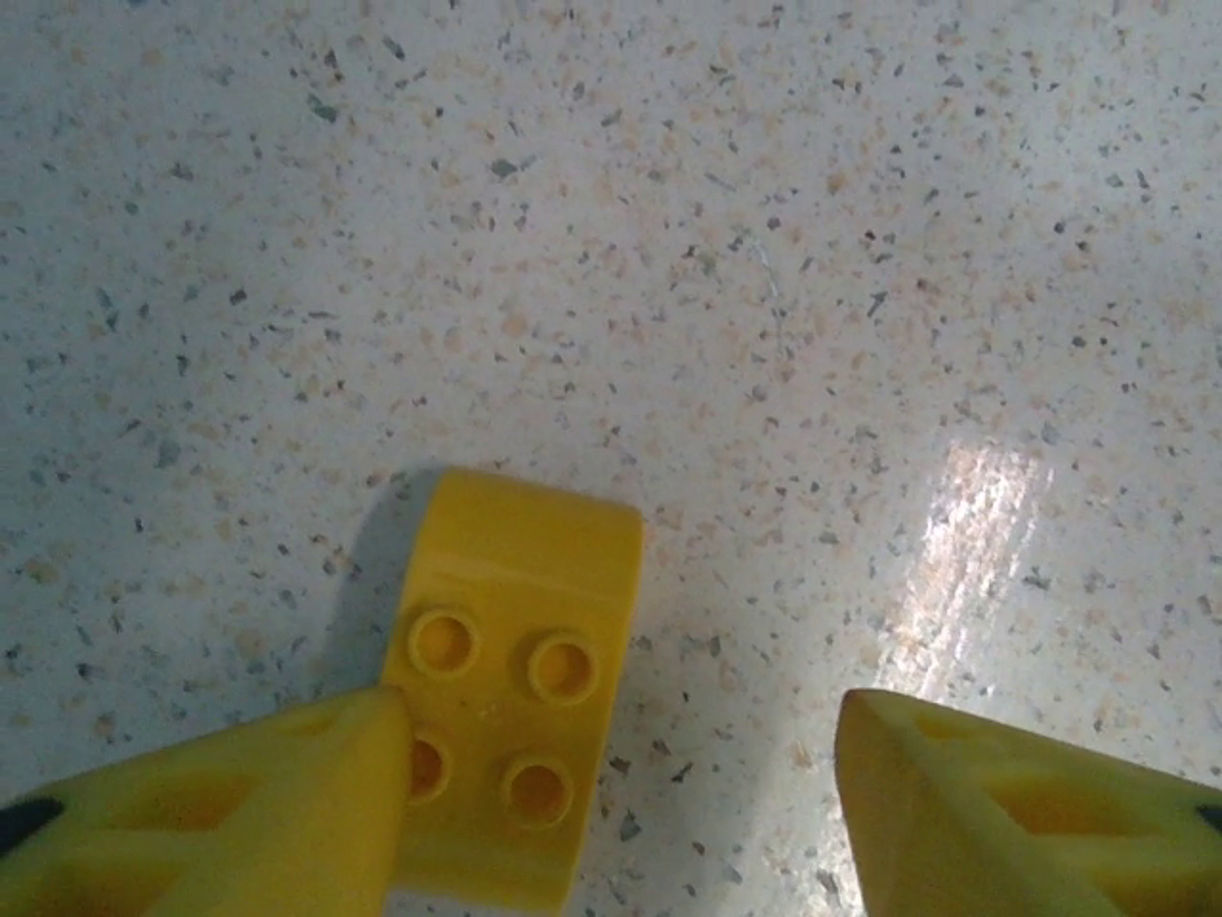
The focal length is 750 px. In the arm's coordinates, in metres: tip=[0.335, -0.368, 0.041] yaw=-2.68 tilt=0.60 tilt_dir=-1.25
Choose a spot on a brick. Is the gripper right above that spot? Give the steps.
Brick: at (506, 698)
Going straight down, the gripper lands at: (615, 715)
Error right in the picture: about -0.015 m
Error up in the picture: about 0.003 m
Picture right, in the arm's axes = (cos(yaw), sin(yaw)) = (cos(-2.68), sin(-2.68)) = (-0.895, -0.445)
Picture up, in the arm's axes = (-sin(yaw), cos(yaw)) = (0.445, -0.895)
Move = error right * picture right + error up * picture up = -0.015 * (-0.895, -0.445) + 0.003 * (0.445, -0.895) = (0.015, 0.004) m
New position = tip + move = (0.335, -0.368) + (0.015, 0.004) = (0.350, -0.364) m
Length of the move = sqrt(0.015^2 + 0.004^2) = 0.016 m
Lined up (within 0.02 m)? 0.016 < 0.02, so yes
